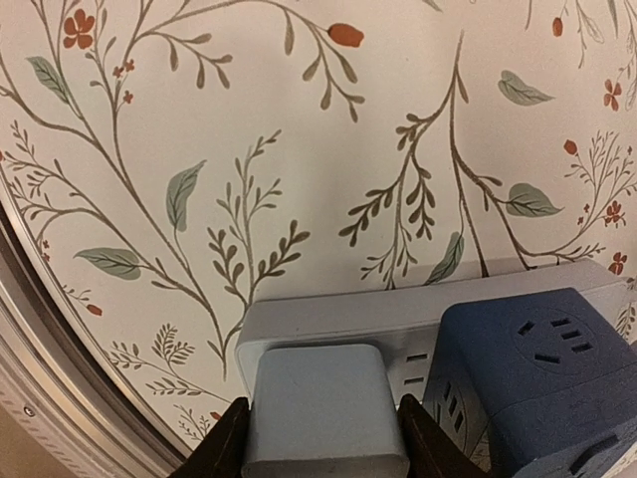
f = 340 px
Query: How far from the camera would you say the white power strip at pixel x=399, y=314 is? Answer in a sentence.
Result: That's 5 inches.
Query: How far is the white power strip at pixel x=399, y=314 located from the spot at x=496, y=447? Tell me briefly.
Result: About 2 inches.
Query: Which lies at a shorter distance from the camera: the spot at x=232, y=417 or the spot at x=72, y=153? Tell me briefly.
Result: The spot at x=232, y=417, I think.
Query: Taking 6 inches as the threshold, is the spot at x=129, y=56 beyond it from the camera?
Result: no
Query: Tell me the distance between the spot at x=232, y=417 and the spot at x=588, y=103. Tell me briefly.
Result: approx 7 inches
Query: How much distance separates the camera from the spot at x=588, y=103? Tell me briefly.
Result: Looks like 4 inches.
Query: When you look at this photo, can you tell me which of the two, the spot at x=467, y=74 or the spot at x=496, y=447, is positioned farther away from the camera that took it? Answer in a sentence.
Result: The spot at x=467, y=74 sits farther back.
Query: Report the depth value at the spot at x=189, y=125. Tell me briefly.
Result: Roughly 4 inches.
